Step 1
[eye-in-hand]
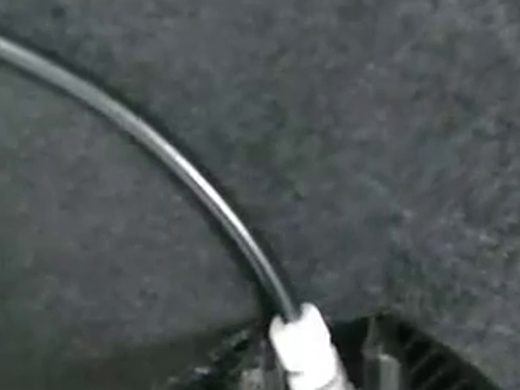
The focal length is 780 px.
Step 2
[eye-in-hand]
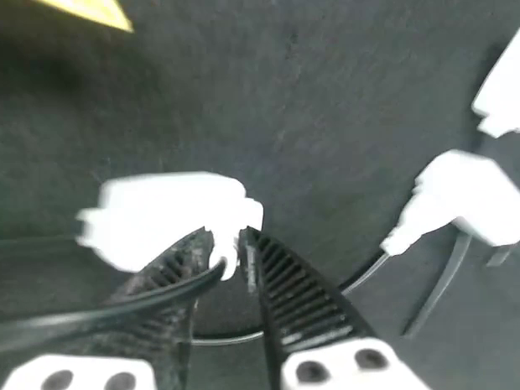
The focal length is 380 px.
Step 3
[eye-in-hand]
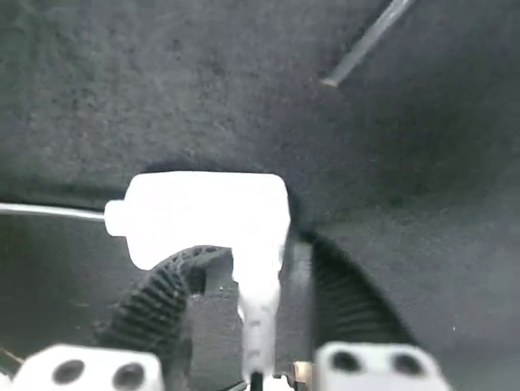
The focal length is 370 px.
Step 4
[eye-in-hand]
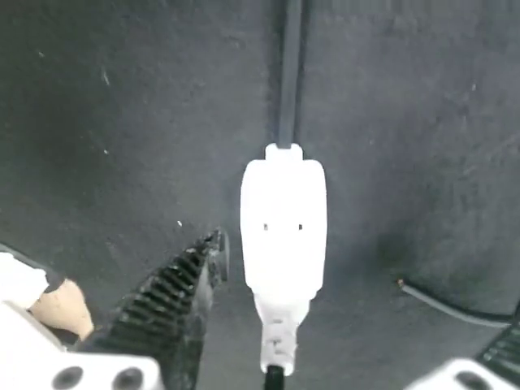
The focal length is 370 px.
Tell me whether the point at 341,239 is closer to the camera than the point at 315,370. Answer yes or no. Yes.
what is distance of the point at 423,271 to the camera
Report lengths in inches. 6.1 in.
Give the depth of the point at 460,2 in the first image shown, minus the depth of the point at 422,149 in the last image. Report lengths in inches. -1.3 in.
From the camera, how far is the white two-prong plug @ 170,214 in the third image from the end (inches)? 5.8 in.
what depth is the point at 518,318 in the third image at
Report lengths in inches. 6.1 in.
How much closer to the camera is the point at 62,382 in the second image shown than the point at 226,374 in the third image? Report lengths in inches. 4.7 in.
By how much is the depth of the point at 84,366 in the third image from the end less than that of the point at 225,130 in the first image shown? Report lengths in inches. 1.3 in.
